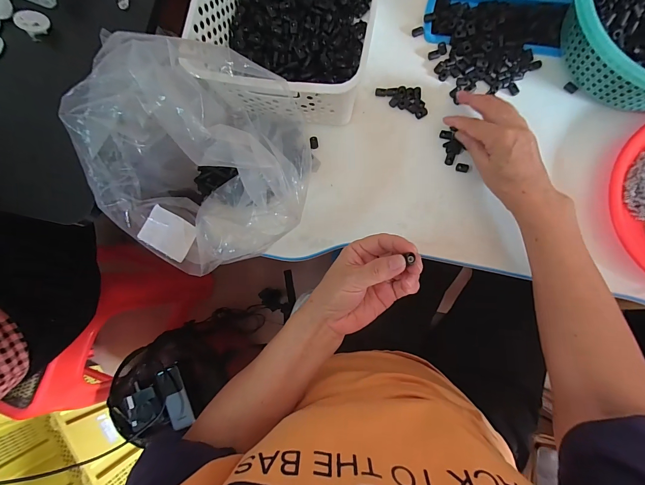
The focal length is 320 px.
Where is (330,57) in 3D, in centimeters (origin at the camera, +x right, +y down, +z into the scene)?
(1.2, -25.4, 43.6)

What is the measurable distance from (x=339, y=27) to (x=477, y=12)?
0.632ft

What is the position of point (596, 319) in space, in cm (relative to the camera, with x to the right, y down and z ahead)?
(25.5, 7.1, 29.6)

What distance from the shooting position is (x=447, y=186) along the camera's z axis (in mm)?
418

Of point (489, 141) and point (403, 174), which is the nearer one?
point (489, 141)

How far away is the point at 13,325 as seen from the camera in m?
0.538

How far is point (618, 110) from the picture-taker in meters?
0.399

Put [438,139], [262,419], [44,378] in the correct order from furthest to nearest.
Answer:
[44,378] > [438,139] > [262,419]

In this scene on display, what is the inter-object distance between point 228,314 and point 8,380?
513mm

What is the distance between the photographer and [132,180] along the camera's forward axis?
1.161 ft

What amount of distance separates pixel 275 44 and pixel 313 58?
0.052 m

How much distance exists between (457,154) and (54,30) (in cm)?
55.3

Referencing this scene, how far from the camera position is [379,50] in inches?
17.63

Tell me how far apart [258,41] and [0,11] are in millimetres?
333

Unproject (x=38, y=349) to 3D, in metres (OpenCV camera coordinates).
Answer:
(-0.519, 0.196, 0.580)

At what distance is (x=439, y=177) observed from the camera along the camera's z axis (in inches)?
16.55

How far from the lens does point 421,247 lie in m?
0.412

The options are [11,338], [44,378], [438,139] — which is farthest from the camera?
[44,378]

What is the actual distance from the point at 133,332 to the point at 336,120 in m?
1.132

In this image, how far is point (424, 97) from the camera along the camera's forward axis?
0.434 meters

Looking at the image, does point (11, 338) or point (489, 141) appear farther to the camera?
point (11, 338)

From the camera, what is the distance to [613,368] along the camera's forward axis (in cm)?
28.5

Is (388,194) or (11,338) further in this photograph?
(11,338)
